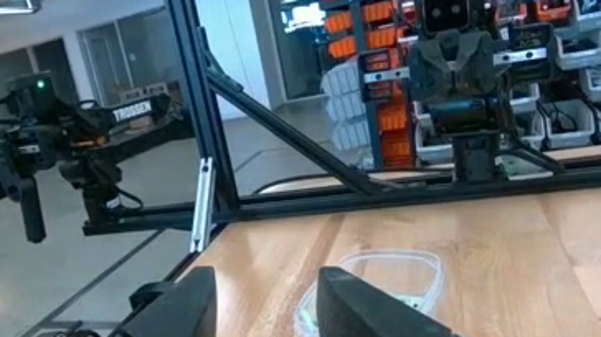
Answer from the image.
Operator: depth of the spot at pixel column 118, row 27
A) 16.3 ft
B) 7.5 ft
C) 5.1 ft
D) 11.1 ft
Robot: A
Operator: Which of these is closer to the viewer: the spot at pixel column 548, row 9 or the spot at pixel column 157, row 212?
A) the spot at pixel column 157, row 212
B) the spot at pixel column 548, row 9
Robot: A
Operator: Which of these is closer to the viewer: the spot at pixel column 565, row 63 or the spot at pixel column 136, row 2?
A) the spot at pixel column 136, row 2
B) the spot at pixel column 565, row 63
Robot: B
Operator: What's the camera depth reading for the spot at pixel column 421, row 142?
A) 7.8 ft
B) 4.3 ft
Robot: A
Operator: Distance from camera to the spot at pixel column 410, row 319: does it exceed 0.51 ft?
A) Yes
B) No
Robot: B
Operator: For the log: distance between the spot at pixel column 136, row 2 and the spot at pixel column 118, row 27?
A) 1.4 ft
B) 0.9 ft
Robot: B
